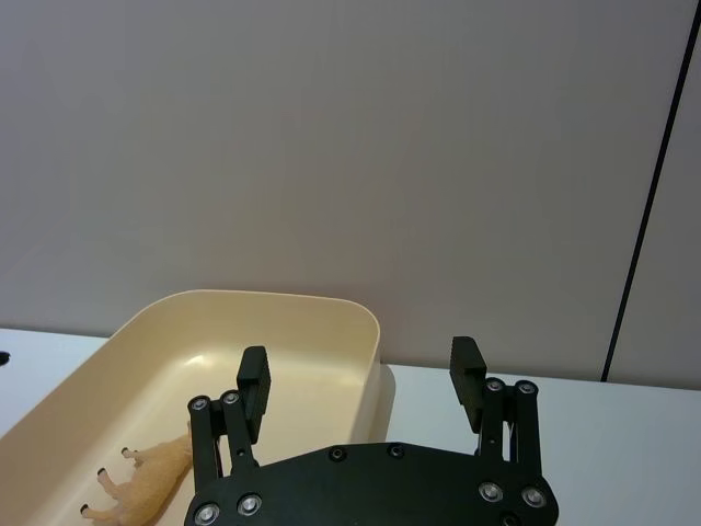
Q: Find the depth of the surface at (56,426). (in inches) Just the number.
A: 13.5
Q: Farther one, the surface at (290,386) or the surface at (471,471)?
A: surface at (290,386)
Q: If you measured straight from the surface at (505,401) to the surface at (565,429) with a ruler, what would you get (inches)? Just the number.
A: 10.4
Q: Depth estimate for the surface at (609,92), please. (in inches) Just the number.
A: 10.4
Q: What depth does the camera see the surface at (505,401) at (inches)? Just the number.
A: 5.7
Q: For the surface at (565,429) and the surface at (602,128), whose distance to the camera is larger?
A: surface at (565,429)
